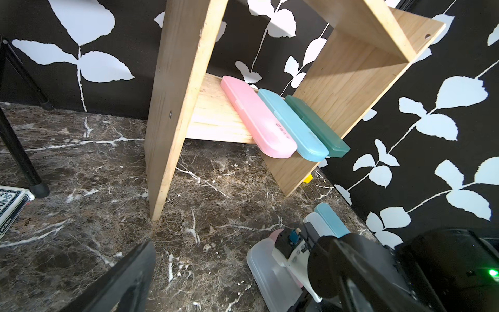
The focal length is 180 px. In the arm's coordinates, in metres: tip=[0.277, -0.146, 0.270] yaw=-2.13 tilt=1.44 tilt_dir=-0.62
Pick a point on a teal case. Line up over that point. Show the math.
Teal case: at (312, 150)
Where the gripper would land: below the image
Gap right in the image ≈ 0.141 m
Gap up in the image ≈ 0.204 m
Image right, in the arm's axes = (cos(yaw), sin(yaw)) = (cos(-2.13), sin(-2.13)) = (-0.531, -0.848)
Image up, in the arm's axes = (-sin(yaw), cos(yaw)) = (0.848, -0.531)
Move = gap right * image right + gap up * image up = 0.141 * (-0.531, -0.848) + 0.204 * (0.848, -0.531) = (0.098, -0.228) m
Target = tip + move = (0.277, -0.146) + (0.098, -0.228) = (0.375, -0.374) m
Length of the move = sqrt(0.098^2 + (-0.228)^2) = 0.248 m
Lined up before moving (within 0.02 m)? 0.248 >= 0.02, so no
